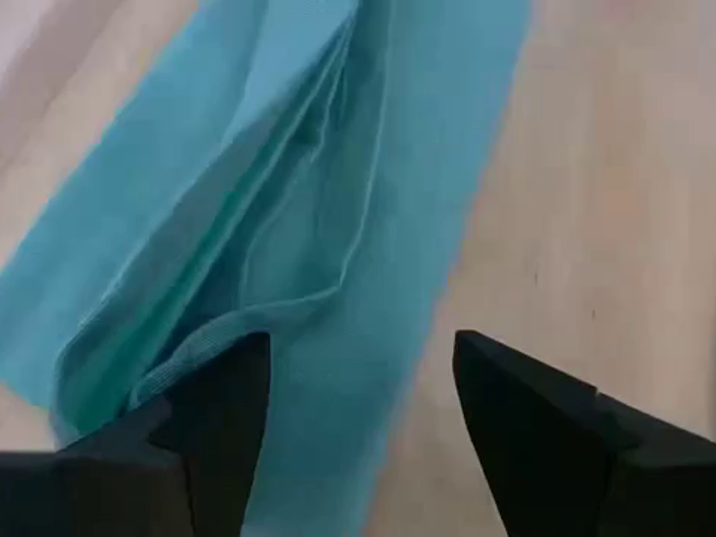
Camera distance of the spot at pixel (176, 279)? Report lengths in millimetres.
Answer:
129 mm
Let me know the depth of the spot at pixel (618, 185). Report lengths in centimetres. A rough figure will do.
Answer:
17 cm
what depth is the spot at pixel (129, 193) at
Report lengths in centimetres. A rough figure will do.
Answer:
15 cm
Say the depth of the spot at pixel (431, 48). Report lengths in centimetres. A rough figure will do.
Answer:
18 cm
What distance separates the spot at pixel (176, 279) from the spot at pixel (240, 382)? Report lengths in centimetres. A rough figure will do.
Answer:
6 cm
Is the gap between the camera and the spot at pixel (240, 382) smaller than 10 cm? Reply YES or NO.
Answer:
YES
